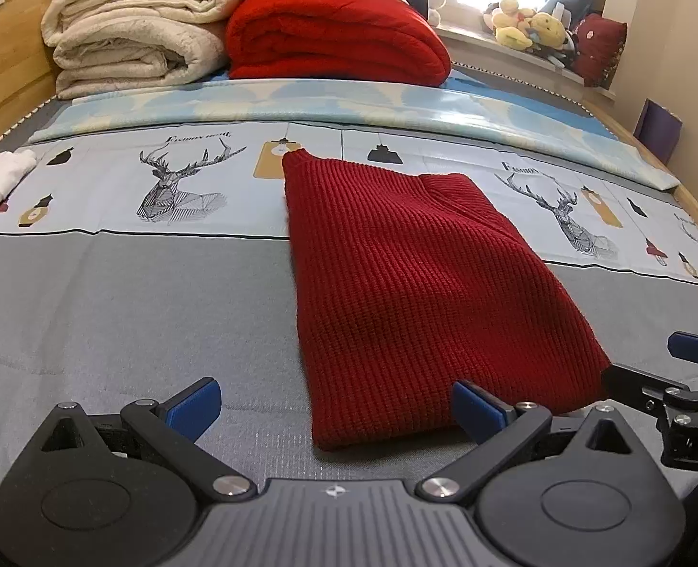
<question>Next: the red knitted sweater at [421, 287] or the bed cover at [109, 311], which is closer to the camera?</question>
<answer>red knitted sweater</answer>
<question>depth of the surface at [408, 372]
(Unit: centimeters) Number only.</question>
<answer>23.0</answer>
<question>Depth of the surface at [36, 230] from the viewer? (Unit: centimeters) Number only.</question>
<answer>36.4</answer>
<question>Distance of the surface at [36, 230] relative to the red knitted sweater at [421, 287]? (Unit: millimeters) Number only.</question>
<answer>515</answer>
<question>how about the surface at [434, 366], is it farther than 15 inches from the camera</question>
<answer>no</answer>
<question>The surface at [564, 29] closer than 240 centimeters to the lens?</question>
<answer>yes</answer>
